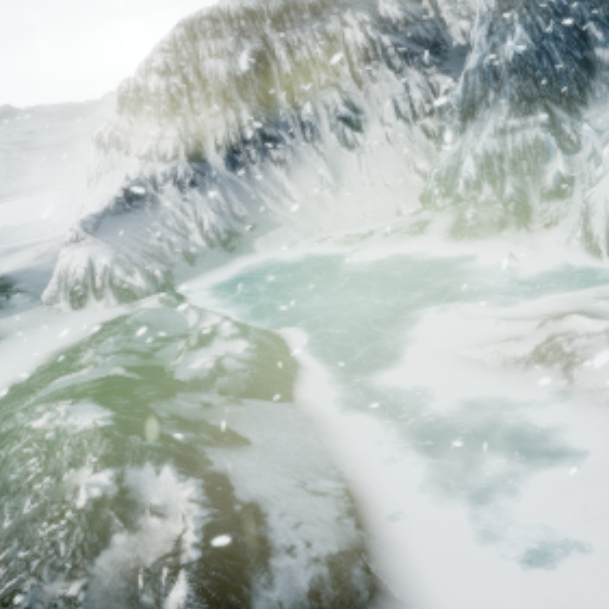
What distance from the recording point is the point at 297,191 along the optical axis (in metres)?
13.7

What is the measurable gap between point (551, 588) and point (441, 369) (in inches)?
113

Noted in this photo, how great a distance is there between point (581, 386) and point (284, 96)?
10050 millimetres

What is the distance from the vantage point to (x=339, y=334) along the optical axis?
364 inches

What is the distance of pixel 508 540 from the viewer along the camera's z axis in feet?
17.7

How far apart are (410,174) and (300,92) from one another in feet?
10.5

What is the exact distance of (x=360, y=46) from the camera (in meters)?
15.2

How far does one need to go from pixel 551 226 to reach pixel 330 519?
6925 millimetres

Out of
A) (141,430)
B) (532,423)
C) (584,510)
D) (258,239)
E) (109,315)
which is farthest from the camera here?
(258,239)

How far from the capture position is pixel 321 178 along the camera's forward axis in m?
13.9

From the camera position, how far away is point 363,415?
7156 mm

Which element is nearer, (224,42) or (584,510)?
(584,510)

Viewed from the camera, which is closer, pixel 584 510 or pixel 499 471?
pixel 584 510

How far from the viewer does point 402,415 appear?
7172 mm

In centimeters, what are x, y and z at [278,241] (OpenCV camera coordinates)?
(-49, -120, 1260)

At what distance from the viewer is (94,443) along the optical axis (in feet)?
18.3

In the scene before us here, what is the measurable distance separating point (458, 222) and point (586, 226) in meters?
2.16

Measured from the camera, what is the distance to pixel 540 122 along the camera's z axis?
1203 cm

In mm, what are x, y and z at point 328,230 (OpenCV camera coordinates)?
(411, -1407, 12734)

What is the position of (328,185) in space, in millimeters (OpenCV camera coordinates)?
(458, -2418, 13698)

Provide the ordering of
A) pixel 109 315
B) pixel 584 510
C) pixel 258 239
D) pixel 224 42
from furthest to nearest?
pixel 224 42 > pixel 258 239 > pixel 109 315 > pixel 584 510

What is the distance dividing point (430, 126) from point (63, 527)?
11444 mm

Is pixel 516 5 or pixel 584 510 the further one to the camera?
pixel 516 5
